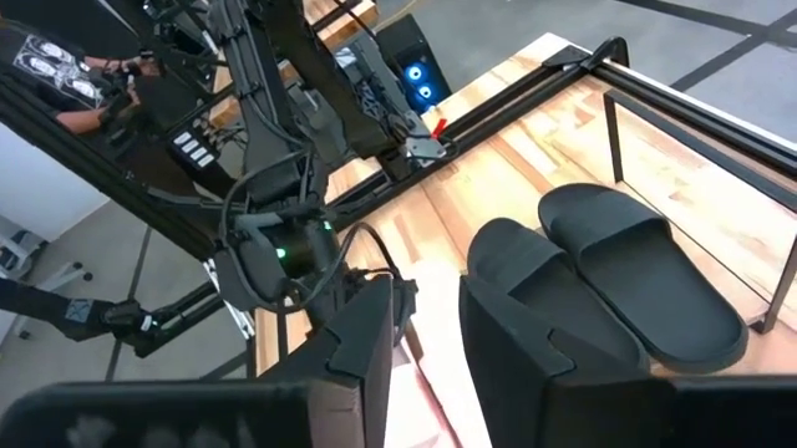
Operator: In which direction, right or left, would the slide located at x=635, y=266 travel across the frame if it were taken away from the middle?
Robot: right
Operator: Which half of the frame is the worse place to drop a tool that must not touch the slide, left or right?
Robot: right
